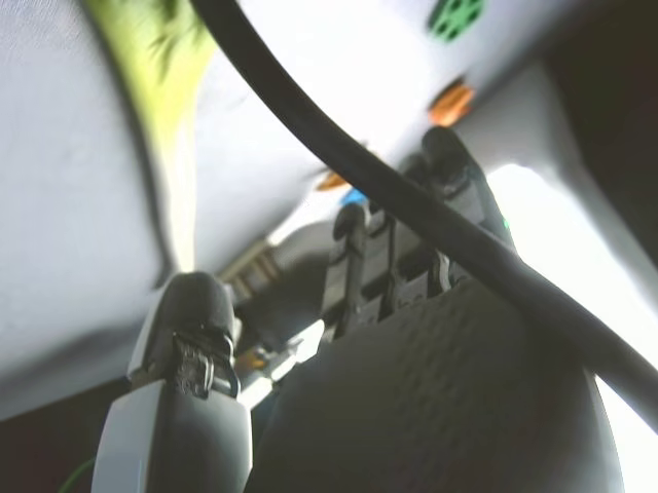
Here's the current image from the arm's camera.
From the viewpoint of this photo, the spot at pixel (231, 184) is 0.293 metres away.
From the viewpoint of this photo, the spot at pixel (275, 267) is 0.455 metres away.
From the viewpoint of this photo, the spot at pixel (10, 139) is 0.158 metres away.
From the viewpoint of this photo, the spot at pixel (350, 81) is 0.258 metres away.
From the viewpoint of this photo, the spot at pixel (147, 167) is 0.224 metres away.
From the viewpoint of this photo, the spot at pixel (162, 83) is 0.154 metres away.
